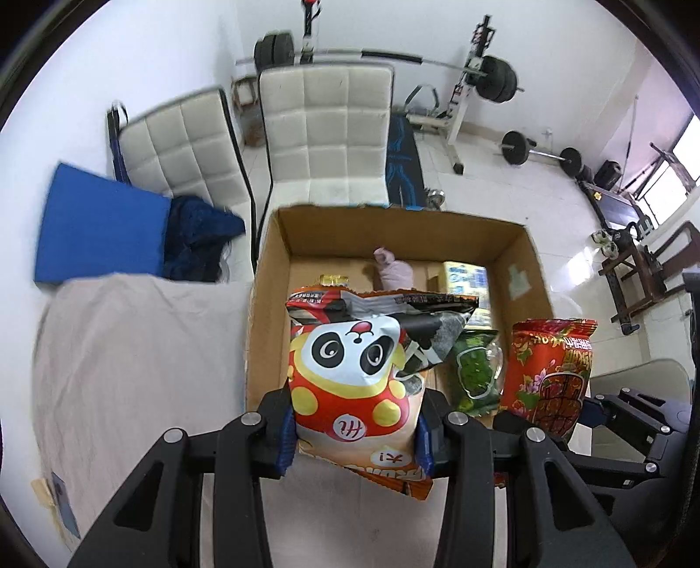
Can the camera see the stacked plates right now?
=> nope
Let me know the depth of the green snack bag near column 474, row 371. Tell me briefly.
=> Estimated at 0.286 meters.
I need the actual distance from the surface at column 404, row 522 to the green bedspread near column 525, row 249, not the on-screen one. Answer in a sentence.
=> I don't see a green bedspread.
Need the farther of the surface at column 190, row 216 and the surface at column 352, row 180 from the camera. Tell me briefly.
=> The surface at column 352, row 180, I'd say.
Which is nearer in depth, the surface at column 556, row 237 or the surface at column 323, row 377? Tell me briefly.
=> The surface at column 323, row 377, I think.
